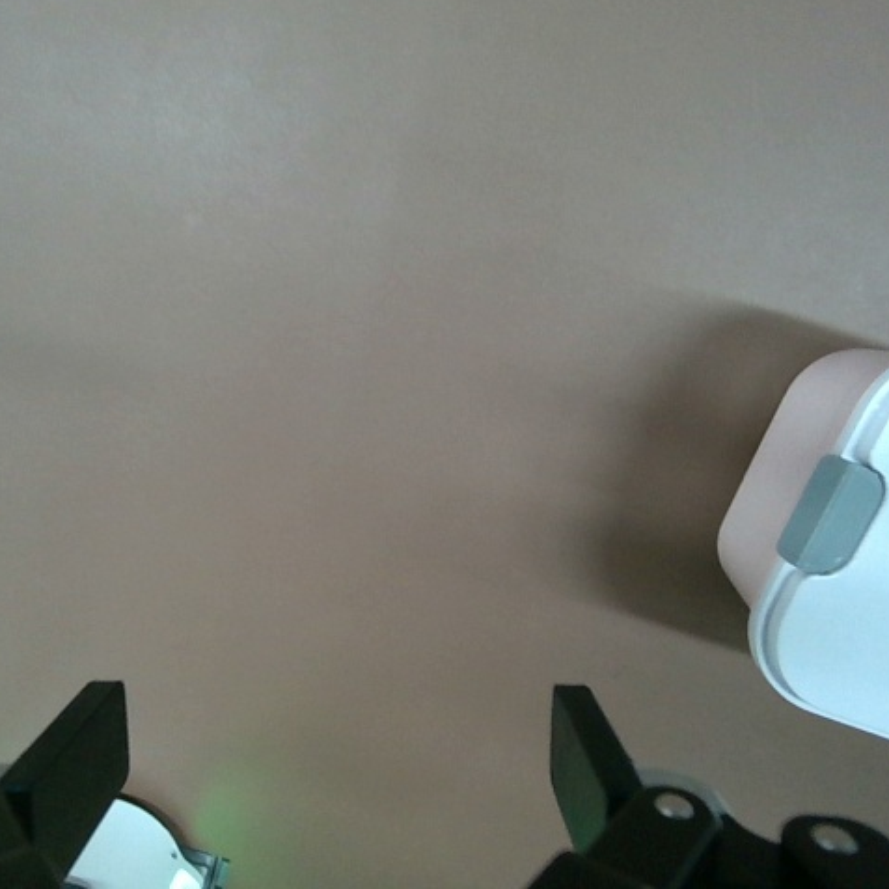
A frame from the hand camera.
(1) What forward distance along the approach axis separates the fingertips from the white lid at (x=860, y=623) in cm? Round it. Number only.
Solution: 25
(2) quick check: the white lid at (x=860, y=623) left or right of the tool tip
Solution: right
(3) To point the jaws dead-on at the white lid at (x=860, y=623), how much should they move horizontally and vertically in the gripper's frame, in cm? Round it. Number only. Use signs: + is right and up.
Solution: 29, -6
